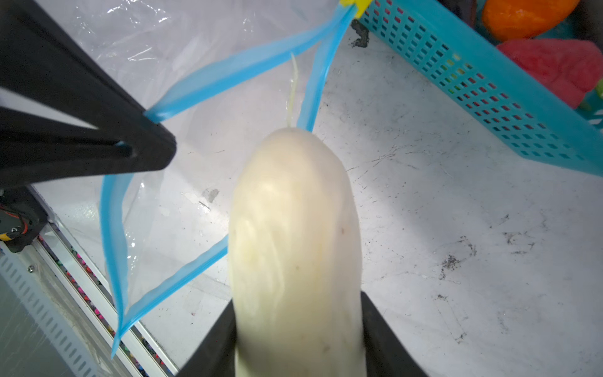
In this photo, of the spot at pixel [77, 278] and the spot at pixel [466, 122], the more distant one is the spot at pixel [77, 278].
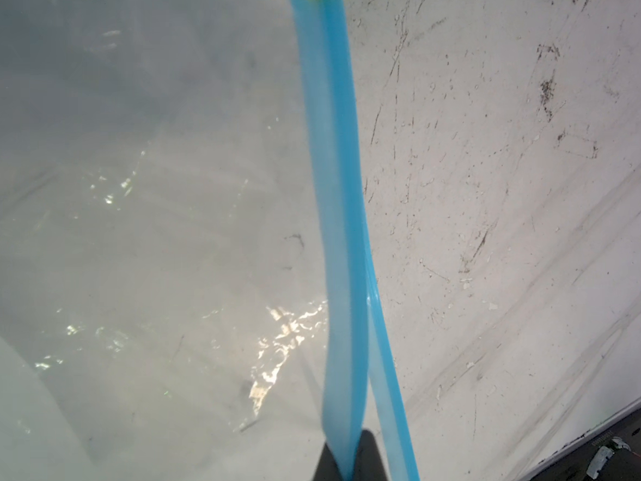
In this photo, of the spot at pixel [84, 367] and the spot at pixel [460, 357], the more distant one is the spot at pixel [460, 357].
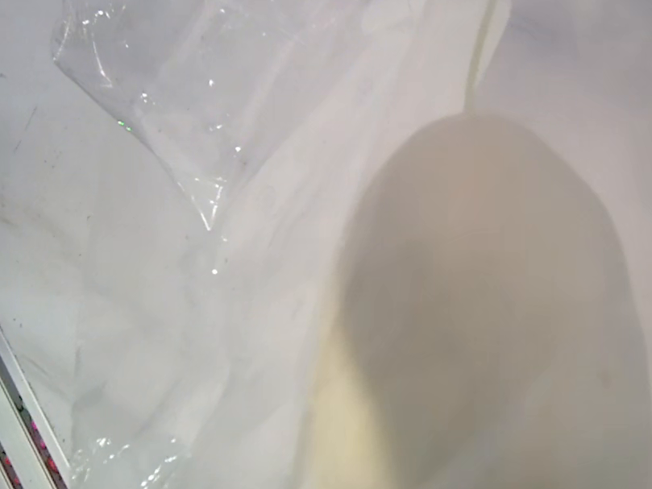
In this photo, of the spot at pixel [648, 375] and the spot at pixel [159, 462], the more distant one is the spot at pixel [159, 462].
